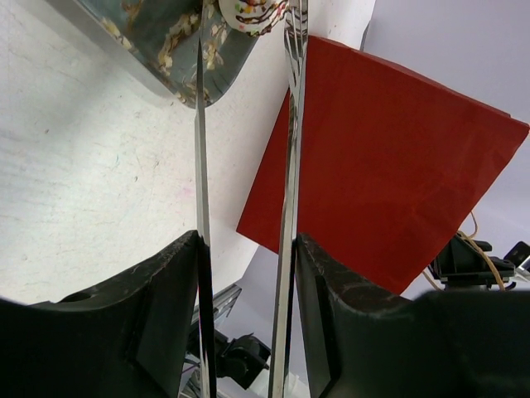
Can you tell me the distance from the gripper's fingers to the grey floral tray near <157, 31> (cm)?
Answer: 11.7 cm
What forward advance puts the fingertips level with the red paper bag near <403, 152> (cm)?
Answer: 21.4 cm
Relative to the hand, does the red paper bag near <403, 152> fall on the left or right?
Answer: Right
